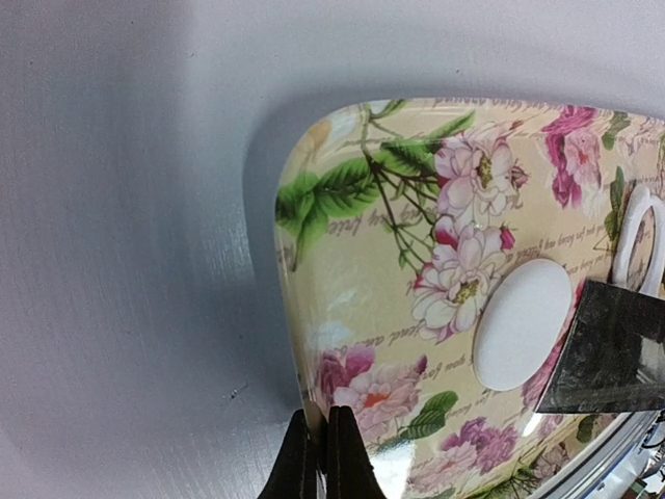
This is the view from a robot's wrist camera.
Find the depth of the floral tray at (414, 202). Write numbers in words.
nine centimetres
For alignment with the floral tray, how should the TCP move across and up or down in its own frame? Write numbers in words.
right two centimetres and up six centimetres
